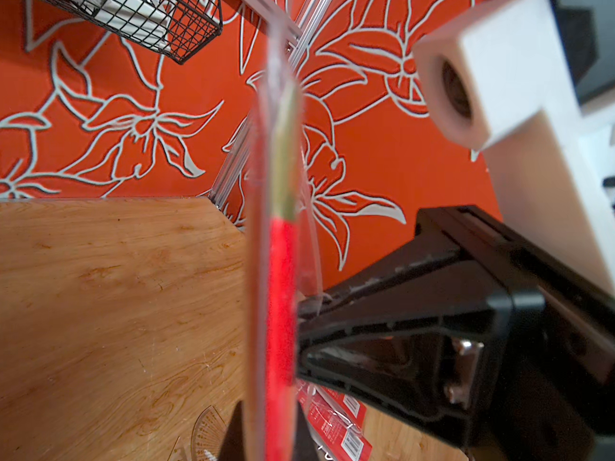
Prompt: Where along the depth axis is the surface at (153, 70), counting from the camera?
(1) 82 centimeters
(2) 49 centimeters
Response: 2

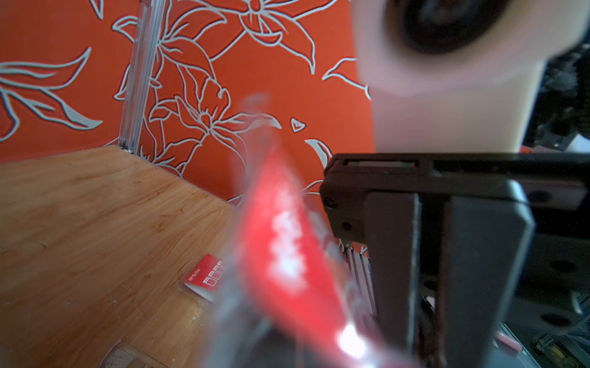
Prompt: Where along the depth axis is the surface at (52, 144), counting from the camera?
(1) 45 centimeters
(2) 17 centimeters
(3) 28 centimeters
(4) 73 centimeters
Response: 1

